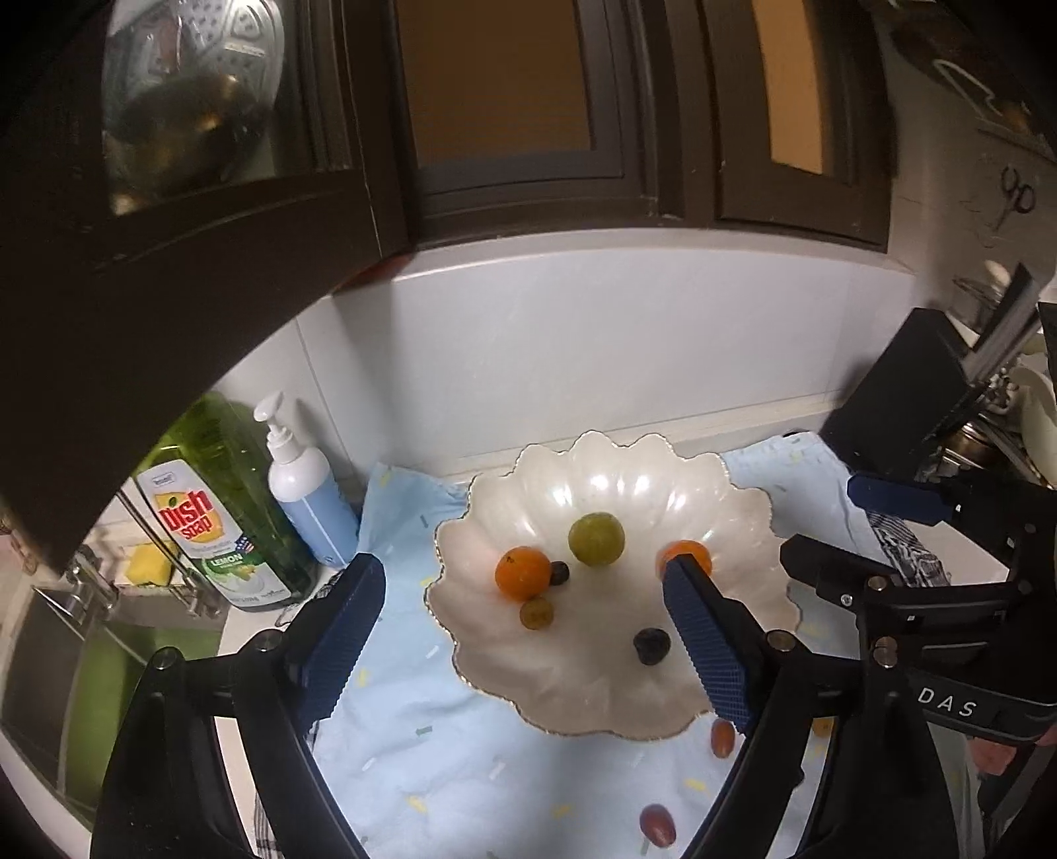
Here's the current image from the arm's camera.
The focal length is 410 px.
Operator: If you slide a sheet of paper down over the printed photo from its top edge, which of the dark small fruit at (651, 642) or the green bottle at (203, 475) gets hidden first?
Robot: The green bottle.
Operator: If a scanner read this picture from top to bottom, which of the dark small fruit at (651, 642) or the green bottle at (203, 475) would get scanned last?
Robot: The dark small fruit.
Operator: Reading this photo right to left, which comes first, the dark small fruit at (651, 642) or the green bottle at (203, 475)?
Robot: The dark small fruit.
Operator: Which way would a fan aimed from the green bottle at (203, 475) at the dark small fruit at (651, 642) push the air, left or right as seen by the camera?
Robot: Right.
